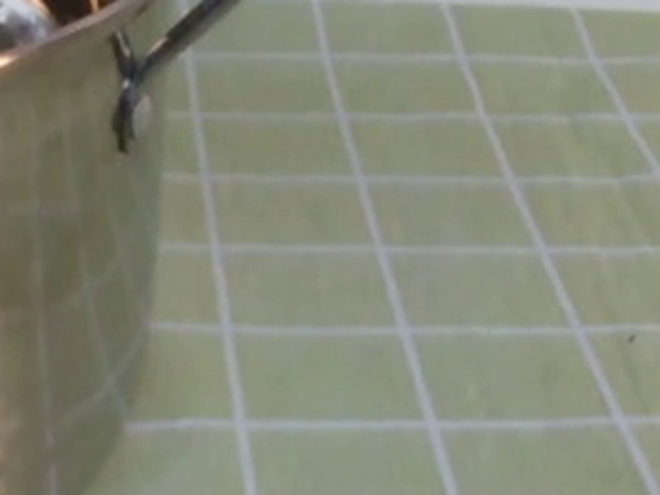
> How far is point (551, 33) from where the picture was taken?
The camera is 57.1 centimetres from point (551, 33).
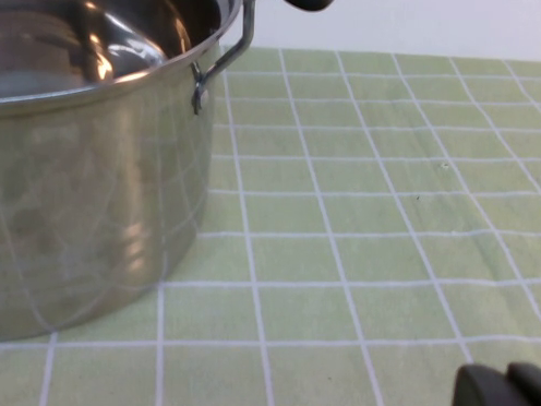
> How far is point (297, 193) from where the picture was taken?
The camera is 41.1 centimetres from point (297, 193).
